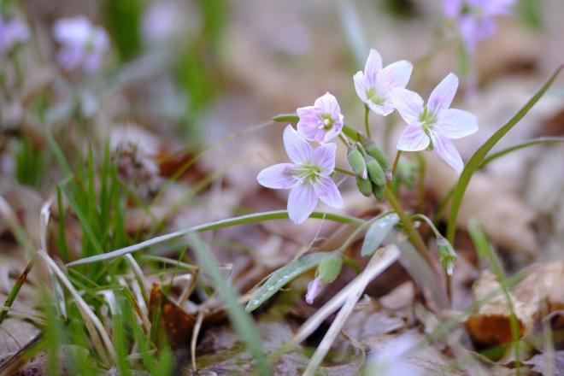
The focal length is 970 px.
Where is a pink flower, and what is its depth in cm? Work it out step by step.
Pixel: (434, 121)
Edges: (406, 89), (463, 166)
Span in the image = √((463 − 406)² + (166 − 89)²) = 96 px
Physical span ≈ 1.8 cm
Distance = focal length × physical span / span in the image = 970 × 1.8 / 96 = 18.2 cm
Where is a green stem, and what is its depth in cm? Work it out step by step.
Pixel: (215, 226)
Edges: (67, 264), (361, 220)
Span in the image = √((361 − 67)² + (264 − 220)²) = 297 px
Physical span ≈ 5.9 cm
Distance = focal length × physical span / span in the image = 970 × 5.9 / 297 = 19.3 cm
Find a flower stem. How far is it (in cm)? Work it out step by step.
Pixel: (408, 225)
Edges: (385, 185), (431, 267)
Span in the image = √((431 − 385)² + (267 − 185)²) = 94 px
Physical span ≈ 1.9 cm
Distance = focal length × physical span / span in the image = 970 × 1.9 / 94 = 19.6 cm
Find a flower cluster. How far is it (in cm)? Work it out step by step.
Pixel: (363, 149)
Edges: (288, 200), (455, 75)
Span in the image = √((455 − 288)² + (200 − 75)²) = 209 px
Physical span ≈ 4.0 cm
Distance = focal length × physical span / span in the image = 970 × 4.0 / 209 = 18.6 cm
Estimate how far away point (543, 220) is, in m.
0.270
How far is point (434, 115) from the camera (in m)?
0.188
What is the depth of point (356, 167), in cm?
18.4
